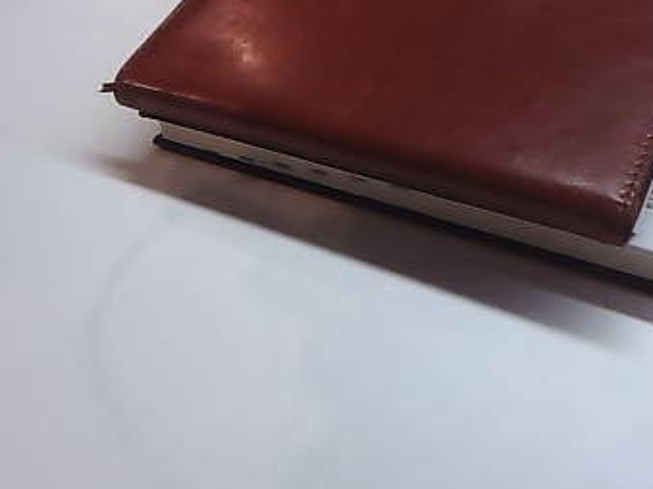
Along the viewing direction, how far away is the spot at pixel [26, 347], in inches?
13.8
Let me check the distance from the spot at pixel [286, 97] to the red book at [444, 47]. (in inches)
2.5
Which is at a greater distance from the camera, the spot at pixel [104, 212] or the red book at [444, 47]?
spot at pixel [104, 212]
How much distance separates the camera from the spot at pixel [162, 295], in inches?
13.8
